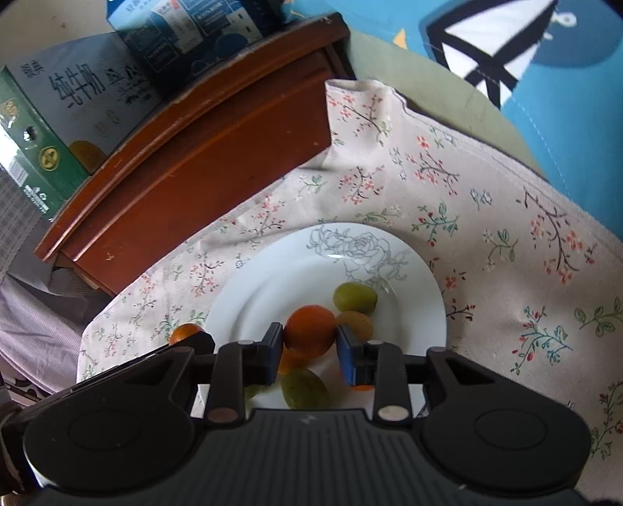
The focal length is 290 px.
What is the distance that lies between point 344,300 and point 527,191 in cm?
13.8

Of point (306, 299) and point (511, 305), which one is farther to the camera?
point (306, 299)

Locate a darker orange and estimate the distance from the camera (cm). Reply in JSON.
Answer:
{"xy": [309, 334], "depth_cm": 13.4}

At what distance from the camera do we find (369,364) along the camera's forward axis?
0.10 m

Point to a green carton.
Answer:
(46, 129)

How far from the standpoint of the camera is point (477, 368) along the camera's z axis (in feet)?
0.23

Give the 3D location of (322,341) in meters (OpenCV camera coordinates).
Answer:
(0.007, 0.038, 0.135)

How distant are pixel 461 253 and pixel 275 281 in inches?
6.36

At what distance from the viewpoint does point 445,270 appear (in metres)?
0.20

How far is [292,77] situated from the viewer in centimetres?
26.0

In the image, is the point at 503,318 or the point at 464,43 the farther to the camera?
the point at 503,318

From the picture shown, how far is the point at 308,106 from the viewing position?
11.36 inches

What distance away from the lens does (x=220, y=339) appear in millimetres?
246

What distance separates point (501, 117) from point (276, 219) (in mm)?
255

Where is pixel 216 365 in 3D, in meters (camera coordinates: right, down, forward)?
(-0.027, 0.031, 0.080)

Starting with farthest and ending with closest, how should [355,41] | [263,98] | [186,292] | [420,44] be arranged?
[186,292] → [263,98] → [355,41] → [420,44]

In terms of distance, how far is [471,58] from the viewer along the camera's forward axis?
0.10 meters

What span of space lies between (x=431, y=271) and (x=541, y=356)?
3.94 inches

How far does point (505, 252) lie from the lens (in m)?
0.16
